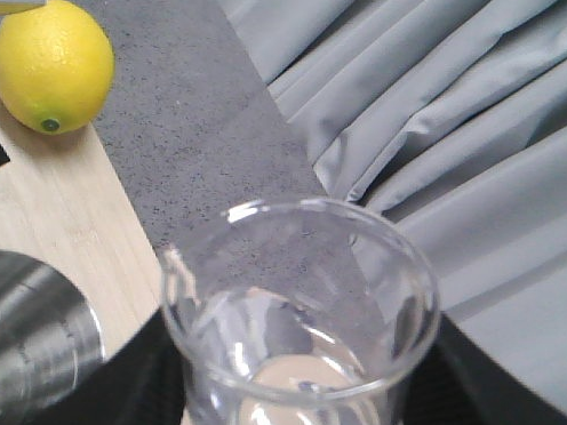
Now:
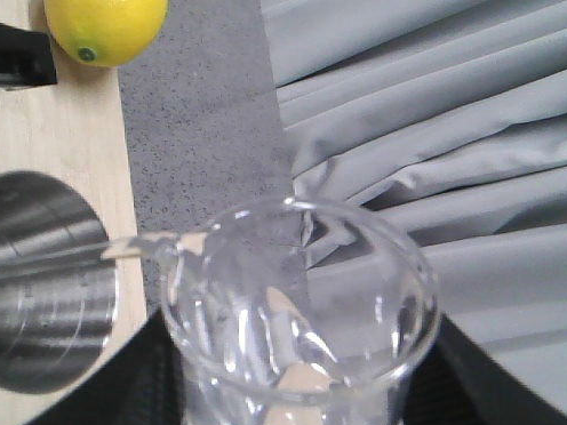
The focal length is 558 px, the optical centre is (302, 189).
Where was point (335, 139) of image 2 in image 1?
[339, 114]
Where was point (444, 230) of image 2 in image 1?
[473, 162]
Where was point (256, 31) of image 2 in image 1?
[229, 39]
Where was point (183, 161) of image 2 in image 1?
[193, 188]
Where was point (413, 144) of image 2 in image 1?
[413, 90]
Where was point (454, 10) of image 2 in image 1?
out of view
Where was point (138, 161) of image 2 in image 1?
[147, 203]
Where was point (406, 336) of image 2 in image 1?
moved
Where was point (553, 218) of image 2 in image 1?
out of view
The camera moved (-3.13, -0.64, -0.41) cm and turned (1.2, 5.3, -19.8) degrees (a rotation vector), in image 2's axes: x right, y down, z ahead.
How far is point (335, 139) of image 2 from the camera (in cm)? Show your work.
Same point in image 1: (339, 114)
Lens distortion: small
Corrected for the turn = (339, 114) rotated by (-1.2, -5.3, 19.8) degrees = (309, 134)
Disparity in x = 309 - 335 = -26 px
Pixels from centre = 309 - 302 = 7 px
Depth = (focal length × move right - pixels from centre × move ahead) / disparity = (558 × (-3.13) - 7 × (-0.41)) / (-26) = (-1746.54 - (-2.87)) / (-26) = -1743.67 / (-26) = 67.1 cm
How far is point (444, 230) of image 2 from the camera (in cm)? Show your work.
Same point in image 1: (473, 162)
Lens distortion: small
Corrected for the turn = (473, 162) rotated by (-1.2, -5.3, 19.8) degrees = (416, 223)
Disparity in x = 416 - 444 = -28 px
Pixels from centre = 416 - 302 = 114 px
Depth = (focal length × move right - pixels from centre × move ahead) / disparity = (558 × (-3.13) - 114 × (-0.41)) / (-28) = (-1746.54 - (-46.74)) / (-28) = -1699.8 / (-28) = 60.7 cm
